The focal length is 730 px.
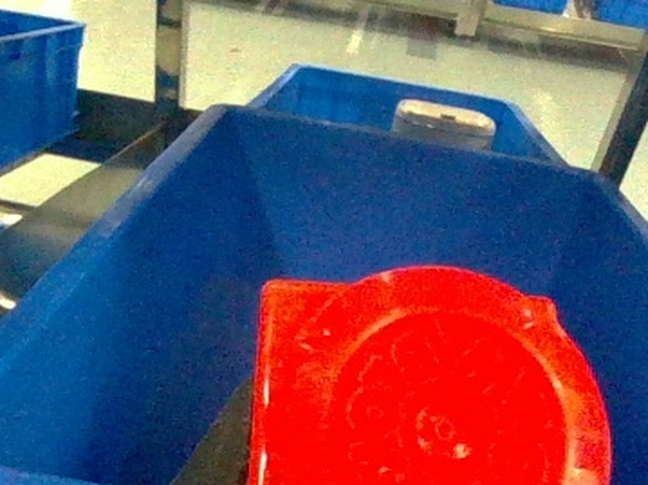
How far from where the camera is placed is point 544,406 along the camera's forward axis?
0.209ft

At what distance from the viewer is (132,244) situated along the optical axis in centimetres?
40.1

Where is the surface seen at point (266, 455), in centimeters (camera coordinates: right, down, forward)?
(-0.5, 1.9, 6.3)

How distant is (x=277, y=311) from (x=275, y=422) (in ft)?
0.04

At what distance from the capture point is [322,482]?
65 millimetres

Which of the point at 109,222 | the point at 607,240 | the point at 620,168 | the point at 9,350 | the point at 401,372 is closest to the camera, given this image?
the point at 401,372

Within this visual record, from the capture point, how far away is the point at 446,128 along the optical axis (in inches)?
35.95

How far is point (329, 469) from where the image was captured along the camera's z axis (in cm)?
6.5

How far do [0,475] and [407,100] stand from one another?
84.2 centimetres

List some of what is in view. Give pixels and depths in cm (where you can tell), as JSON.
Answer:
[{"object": "red block", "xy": [421, 444], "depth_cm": 6.4}, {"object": "blue bin", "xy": [439, 210]}]

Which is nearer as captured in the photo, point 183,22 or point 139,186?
point 139,186

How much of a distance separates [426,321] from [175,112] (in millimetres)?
1059

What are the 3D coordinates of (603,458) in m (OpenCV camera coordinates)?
(0.025, 0.019, 0.065)

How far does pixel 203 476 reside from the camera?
0.07m

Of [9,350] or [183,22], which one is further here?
[183,22]

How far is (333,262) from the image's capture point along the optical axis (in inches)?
27.39

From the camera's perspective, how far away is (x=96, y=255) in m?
0.35
